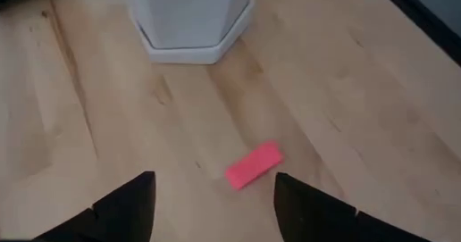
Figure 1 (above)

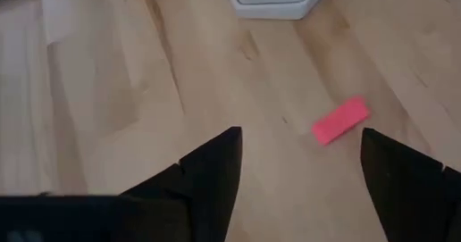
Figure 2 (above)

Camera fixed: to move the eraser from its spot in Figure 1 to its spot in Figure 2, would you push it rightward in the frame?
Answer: yes
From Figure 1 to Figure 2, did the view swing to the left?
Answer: yes
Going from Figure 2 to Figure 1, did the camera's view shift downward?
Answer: no
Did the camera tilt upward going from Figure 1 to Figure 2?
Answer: no
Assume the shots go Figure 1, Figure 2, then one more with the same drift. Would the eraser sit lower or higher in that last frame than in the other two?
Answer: higher
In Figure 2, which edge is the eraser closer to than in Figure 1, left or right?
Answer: right
